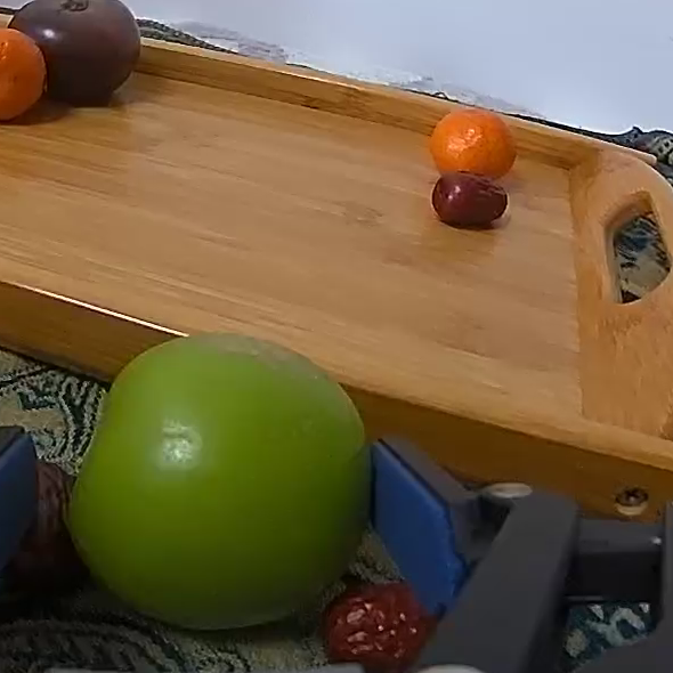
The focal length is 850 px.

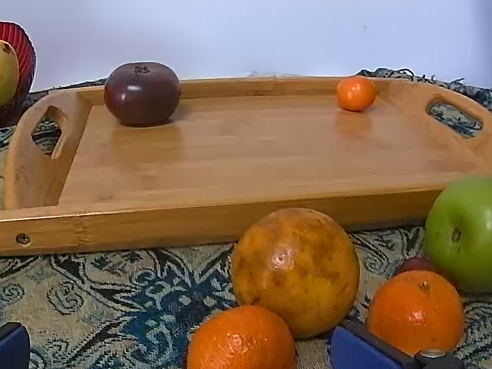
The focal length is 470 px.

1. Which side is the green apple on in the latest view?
right
